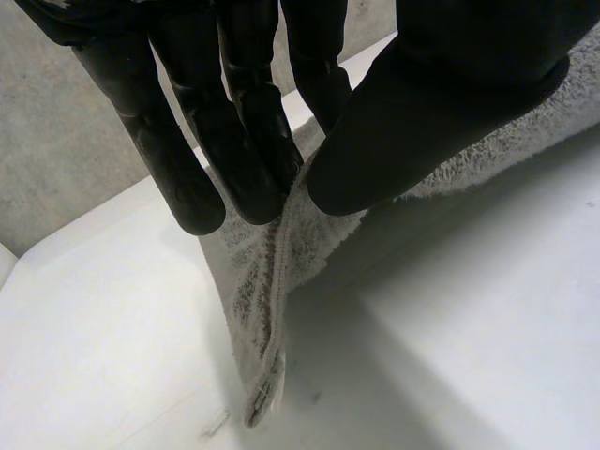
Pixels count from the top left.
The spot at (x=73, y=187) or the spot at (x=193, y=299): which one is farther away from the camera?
I'd go with the spot at (x=73, y=187).
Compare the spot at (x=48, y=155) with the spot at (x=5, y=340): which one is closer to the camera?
Going with the spot at (x=5, y=340).
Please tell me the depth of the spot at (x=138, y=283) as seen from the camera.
About 13.6 in from the camera.
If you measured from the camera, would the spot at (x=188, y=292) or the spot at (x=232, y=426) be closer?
That's the spot at (x=232, y=426).
